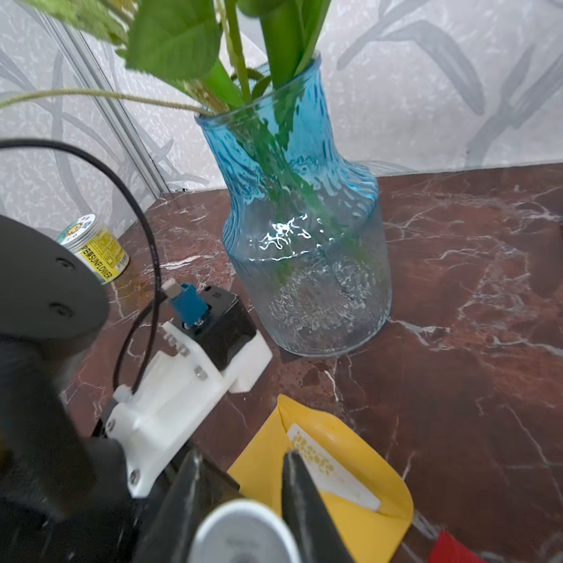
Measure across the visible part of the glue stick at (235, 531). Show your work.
Physical span ≈ 1.9 cm
Opposite edges: (196, 531), (290, 531)
Span in pixels = 290 - 196 = 94 px
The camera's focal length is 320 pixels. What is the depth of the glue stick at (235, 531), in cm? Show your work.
Distance = focal length · physical span / span in pixels = 320 · 1.9 / 94 = 6.5 cm
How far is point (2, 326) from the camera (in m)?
0.071
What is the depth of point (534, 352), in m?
0.215
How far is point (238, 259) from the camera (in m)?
0.234
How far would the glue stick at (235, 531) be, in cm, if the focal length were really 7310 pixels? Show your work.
Distance = focal length · physical span / span in pixels = 7310 · 1.9 / 94 = 147.8 cm
